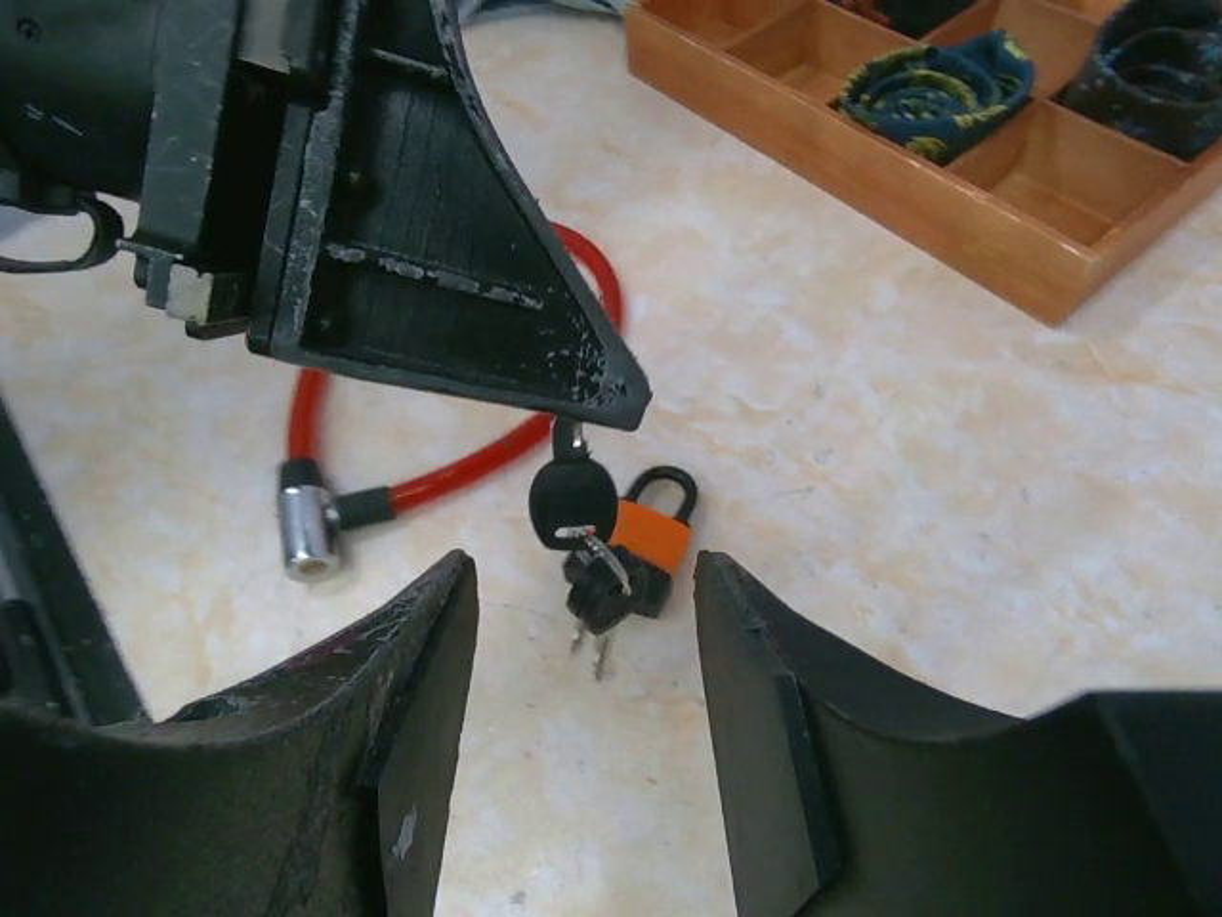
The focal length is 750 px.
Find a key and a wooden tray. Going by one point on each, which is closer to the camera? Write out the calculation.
Key: pixel (575, 501), depth ≈ 18.5 cm
Wooden tray: pixel (1051, 205), depth ≈ 42.9 cm
Depths: 18.5 < 42.9
Answer: key
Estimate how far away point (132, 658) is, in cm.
34.2
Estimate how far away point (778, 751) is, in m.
0.082
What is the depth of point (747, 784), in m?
0.099
